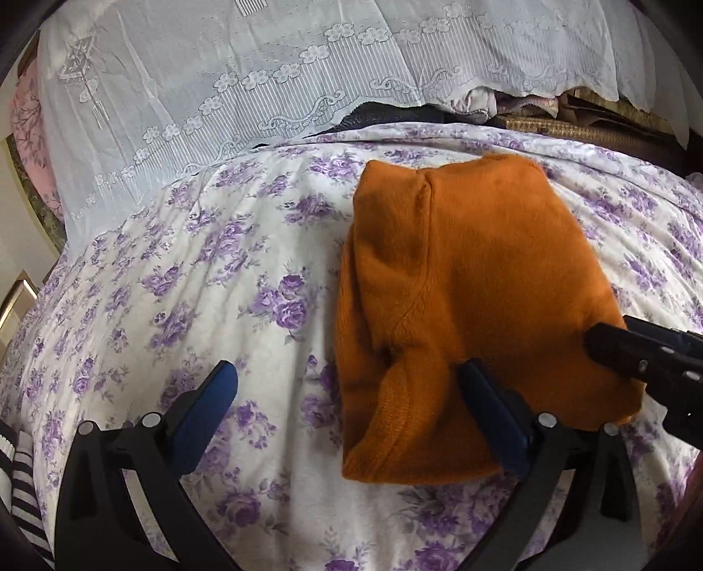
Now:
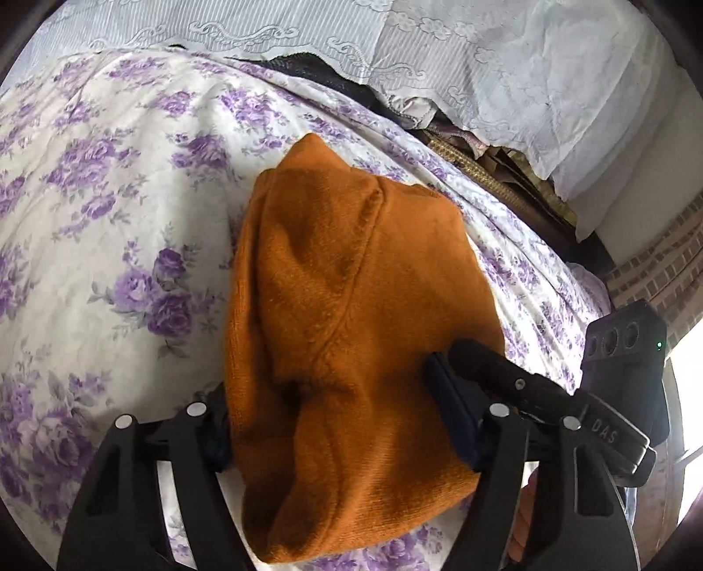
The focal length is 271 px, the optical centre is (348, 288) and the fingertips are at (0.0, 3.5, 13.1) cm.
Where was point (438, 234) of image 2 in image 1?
[504, 195]
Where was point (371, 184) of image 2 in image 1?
[419, 181]
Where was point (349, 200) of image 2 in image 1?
[403, 201]
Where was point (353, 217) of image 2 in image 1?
[410, 213]
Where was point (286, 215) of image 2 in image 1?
[365, 230]
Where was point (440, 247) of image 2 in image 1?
[510, 205]
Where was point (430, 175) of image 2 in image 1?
[508, 150]
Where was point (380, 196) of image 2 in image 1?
[428, 187]
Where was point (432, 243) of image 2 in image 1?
[499, 205]
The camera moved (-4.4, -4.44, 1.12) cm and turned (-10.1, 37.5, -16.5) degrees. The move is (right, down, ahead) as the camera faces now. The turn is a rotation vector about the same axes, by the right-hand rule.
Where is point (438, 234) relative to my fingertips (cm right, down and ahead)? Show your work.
In image 1: (504, 195)
Lens distortion: too large to triangulate
Depth ≈ 15.1 cm
Right of the camera ≈ 5.3 cm
Down from the camera ≈ -3.2 cm
From the fingertips = (right, down, depth) − fingertips = (5.3, -3.2, 15.1) − (0.0, 3.5, 13.1) = (5.3, -6.7, 2.0) cm
If I closed now, would that point be between the fingertips? no
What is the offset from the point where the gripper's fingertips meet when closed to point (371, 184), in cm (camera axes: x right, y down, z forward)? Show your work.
In image 1: (419, 181)
Lens distortion: too large to triangulate
Depth ≈ 12.8 cm
Right of the camera ≈ 1.2 cm
Down from the camera ≈ -5.2 cm
From the fingertips = (right, down, depth) − fingertips = (1.2, -5.2, 12.8) − (0.0, 3.5, 13.1) = (1.2, -8.7, -0.3) cm
If I closed now, would that point be between the fingertips? no
